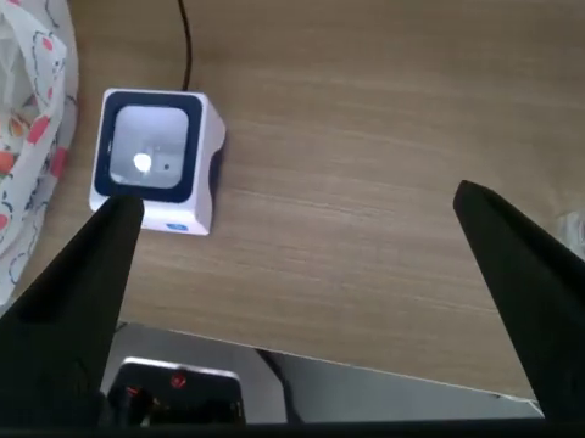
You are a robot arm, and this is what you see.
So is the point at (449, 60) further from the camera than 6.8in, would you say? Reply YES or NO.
YES
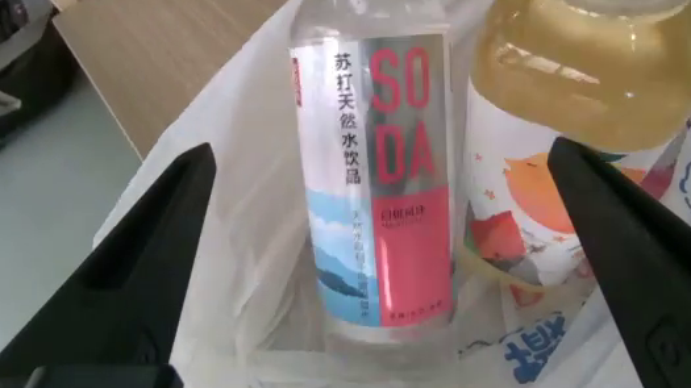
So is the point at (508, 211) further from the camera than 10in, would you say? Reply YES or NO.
NO
